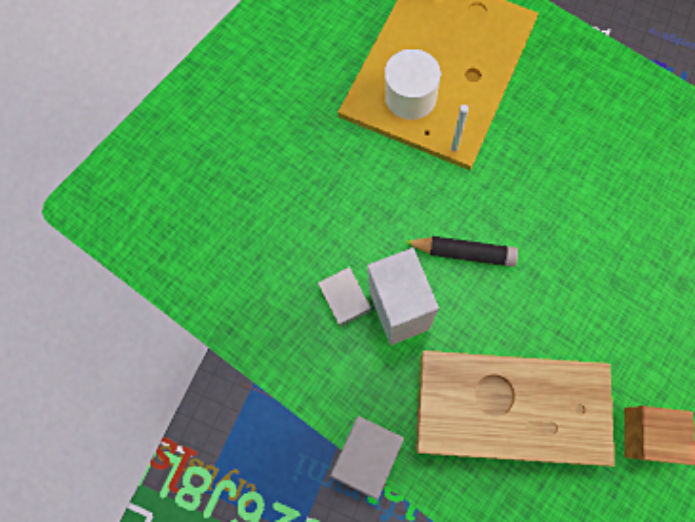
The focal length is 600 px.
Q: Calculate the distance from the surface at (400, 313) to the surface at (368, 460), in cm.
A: 10.7
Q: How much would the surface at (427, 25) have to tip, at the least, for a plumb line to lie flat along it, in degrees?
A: 90
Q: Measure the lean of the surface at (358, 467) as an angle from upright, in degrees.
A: 90
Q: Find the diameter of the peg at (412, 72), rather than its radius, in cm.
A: 4.6
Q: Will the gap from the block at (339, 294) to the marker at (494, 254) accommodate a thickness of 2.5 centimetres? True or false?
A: True
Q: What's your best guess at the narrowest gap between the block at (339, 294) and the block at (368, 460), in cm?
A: 7.0
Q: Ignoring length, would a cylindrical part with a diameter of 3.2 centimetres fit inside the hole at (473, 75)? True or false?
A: False
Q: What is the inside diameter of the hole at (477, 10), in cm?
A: 1.8
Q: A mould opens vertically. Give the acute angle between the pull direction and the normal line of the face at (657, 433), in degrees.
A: 0
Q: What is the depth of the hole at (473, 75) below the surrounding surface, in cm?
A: 0.8
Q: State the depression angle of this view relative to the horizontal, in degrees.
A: 74
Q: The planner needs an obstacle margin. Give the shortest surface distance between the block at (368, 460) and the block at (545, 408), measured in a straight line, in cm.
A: 1.0
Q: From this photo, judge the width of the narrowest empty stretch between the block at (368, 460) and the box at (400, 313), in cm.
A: 5.9
